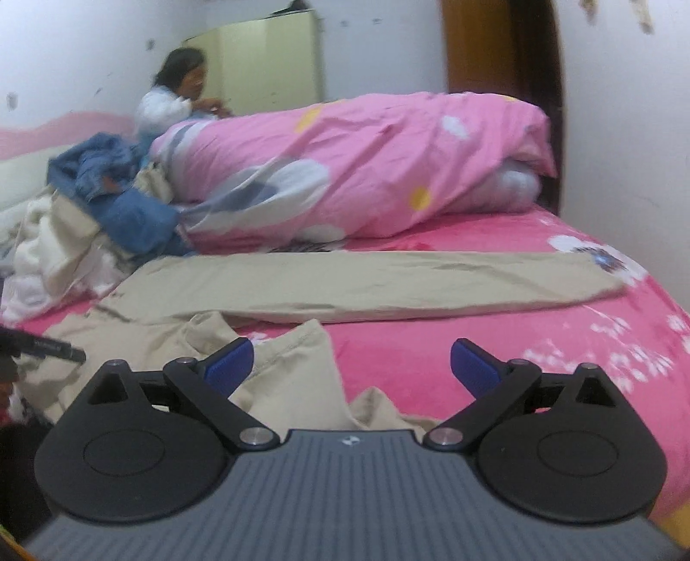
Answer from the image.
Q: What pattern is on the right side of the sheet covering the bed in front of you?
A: White flowers
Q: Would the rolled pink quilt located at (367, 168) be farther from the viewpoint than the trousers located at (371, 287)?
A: Yep
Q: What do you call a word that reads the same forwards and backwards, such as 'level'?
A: A palindrome
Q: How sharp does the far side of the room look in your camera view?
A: Slightly soft and hazy
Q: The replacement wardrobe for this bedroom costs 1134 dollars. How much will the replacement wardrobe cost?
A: The replacement wardrobe will cost 1134 dollars.
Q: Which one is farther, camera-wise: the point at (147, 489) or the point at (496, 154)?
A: It would be the point at (496, 154).
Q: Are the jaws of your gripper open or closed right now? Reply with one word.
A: Open
